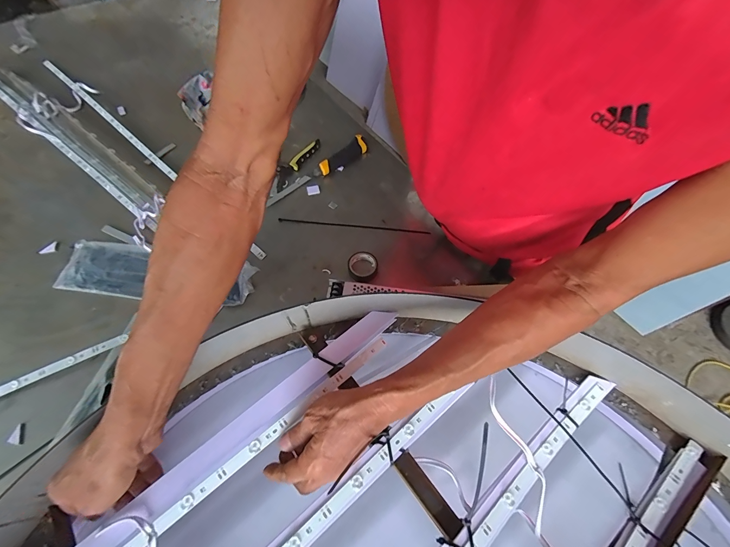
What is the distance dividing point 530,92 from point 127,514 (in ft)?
1.68

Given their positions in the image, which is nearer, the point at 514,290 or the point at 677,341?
the point at 514,290

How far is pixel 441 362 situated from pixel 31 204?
33.83 inches

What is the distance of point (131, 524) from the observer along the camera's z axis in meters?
0.32

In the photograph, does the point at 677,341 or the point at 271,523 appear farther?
the point at 677,341

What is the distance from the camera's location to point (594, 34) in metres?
0.17

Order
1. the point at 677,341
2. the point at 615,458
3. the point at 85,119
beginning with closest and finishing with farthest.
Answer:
the point at 615,458
the point at 85,119
the point at 677,341

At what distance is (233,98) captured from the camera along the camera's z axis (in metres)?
0.24

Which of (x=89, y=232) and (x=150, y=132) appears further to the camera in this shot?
(x=150, y=132)

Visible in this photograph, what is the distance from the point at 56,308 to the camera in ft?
1.78

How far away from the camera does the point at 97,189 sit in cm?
66.0

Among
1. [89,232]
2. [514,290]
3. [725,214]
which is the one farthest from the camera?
[89,232]

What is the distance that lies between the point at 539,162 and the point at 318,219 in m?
0.45

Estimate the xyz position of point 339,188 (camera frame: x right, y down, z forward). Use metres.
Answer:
(-0.055, -0.181, 0.686)

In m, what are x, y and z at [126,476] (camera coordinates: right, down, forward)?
(-0.209, 0.179, 0.283)

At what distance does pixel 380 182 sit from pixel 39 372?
0.67 meters

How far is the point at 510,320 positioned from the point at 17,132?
107.9 centimetres

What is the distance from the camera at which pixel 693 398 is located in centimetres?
34.7

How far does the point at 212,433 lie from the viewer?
1.516 feet

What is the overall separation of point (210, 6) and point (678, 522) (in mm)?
1593

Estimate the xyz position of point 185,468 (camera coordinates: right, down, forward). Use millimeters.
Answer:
(-191, 207, 342)

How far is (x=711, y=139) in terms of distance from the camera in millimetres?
176

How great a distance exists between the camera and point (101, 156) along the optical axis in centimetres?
70.5
